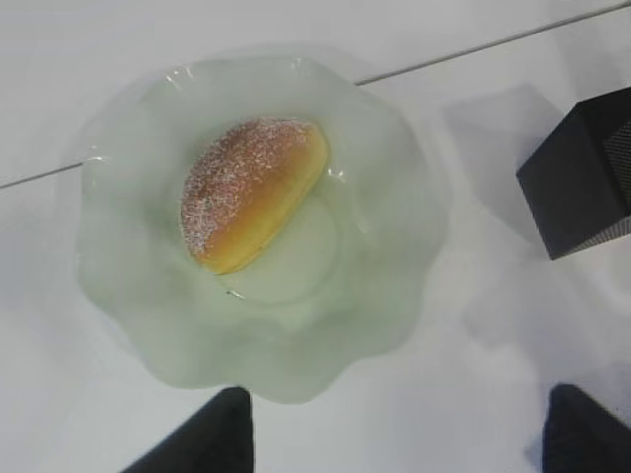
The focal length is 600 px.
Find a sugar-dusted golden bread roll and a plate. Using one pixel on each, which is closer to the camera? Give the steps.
Sugar-dusted golden bread roll: at (255, 175), depth ≈ 35.4 cm
Plate: at (330, 297), depth ≈ 40.8 cm
Comparison: 35.4 < 40.8
Closer: sugar-dusted golden bread roll
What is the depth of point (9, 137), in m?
0.407
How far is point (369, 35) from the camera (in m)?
0.455
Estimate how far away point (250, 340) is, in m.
0.383
